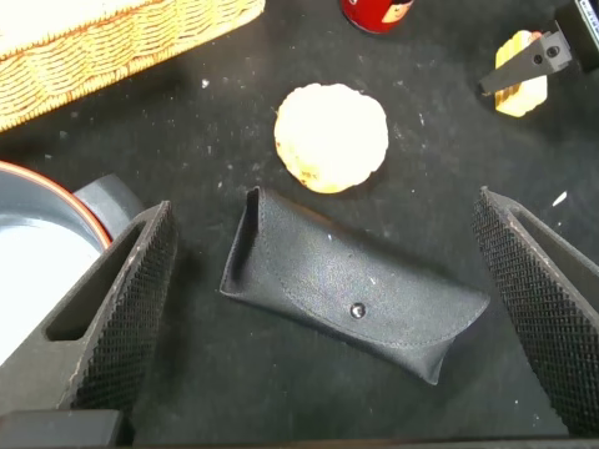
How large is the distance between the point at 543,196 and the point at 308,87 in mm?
232

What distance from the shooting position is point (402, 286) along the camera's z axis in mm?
254

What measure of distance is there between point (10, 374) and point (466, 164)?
13.40 inches

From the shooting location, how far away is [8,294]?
225 millimetres

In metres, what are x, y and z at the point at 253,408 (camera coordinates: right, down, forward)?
(-0.028, 0.113, 0.246)

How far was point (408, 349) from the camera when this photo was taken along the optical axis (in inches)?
10.17

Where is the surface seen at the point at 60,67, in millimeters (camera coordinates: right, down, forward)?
(-140, -92, 232)

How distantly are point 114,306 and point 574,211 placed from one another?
1.310 ft

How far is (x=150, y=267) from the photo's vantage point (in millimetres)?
93

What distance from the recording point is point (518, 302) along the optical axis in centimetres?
9.8

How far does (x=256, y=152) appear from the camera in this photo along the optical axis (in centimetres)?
28.9

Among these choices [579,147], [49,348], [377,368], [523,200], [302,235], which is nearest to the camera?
[49,348]

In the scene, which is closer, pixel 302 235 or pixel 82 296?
pixel 82 296

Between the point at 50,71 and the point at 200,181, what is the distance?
107 mm

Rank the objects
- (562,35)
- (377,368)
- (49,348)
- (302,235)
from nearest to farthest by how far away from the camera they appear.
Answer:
(49,348)
(302,235)
(377,368)
(562,35)

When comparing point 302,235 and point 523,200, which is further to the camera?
point 523,200

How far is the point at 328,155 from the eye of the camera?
26.0 cm

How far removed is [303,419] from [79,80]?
10.09 inches

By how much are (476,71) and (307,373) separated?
0.304 metres

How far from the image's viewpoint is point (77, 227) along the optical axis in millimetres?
233

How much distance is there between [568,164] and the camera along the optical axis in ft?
1.219

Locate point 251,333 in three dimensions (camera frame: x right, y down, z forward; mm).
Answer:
(-31, 70, 257)

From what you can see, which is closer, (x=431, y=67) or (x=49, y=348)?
(x=49, y=348)
